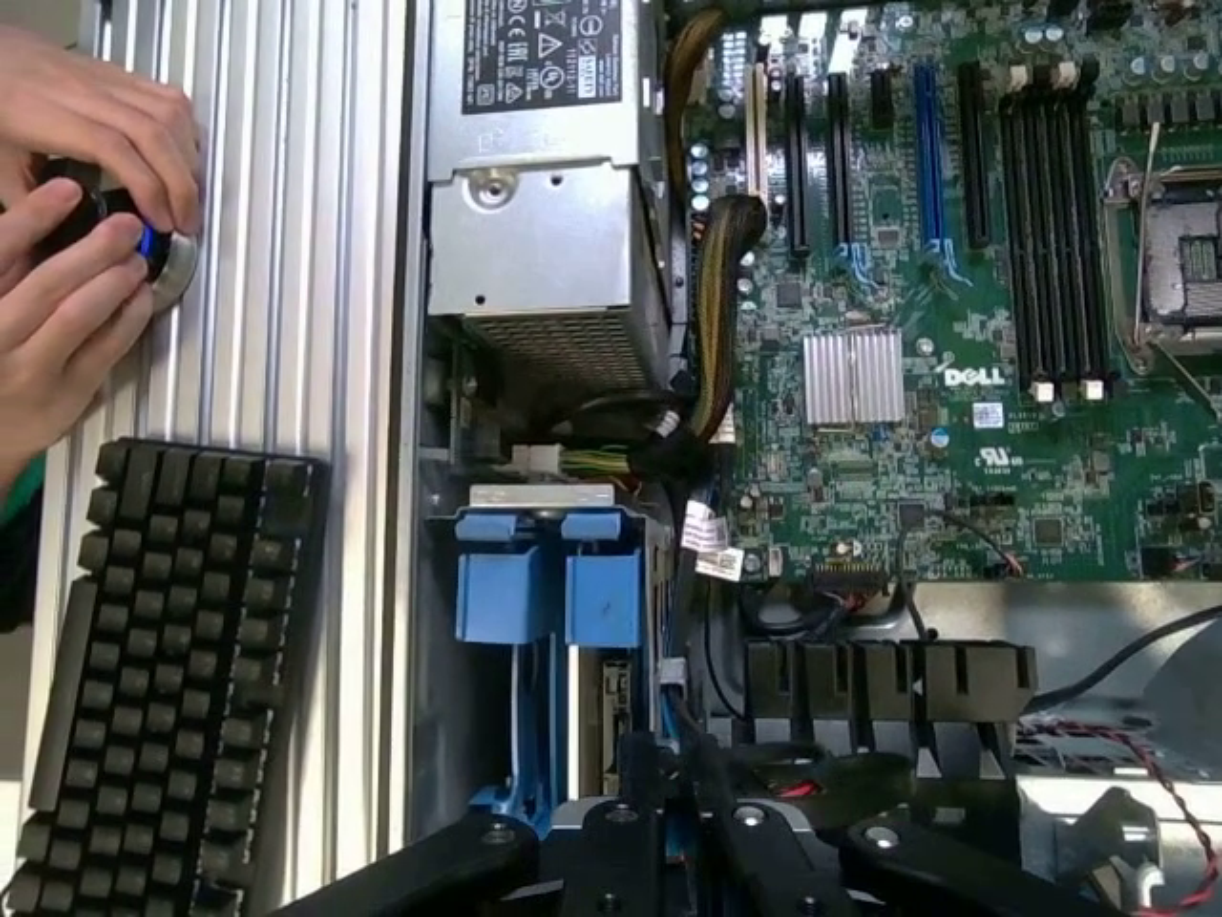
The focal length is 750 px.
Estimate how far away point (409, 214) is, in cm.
22.5
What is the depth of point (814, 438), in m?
0.345
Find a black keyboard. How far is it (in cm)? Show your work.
Position in the image: (201, 553)
Opposite edges: (56, 665), (282, 710)
Span in the image = √((282 − 56)² + (710 − 665)²) = 230 px
True span ≈ 11.8 cm
Distance = focal length × true span ÷ span in the image = 750 × 11.8 ÷ 230 = 38.5 cm
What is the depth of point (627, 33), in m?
0.226
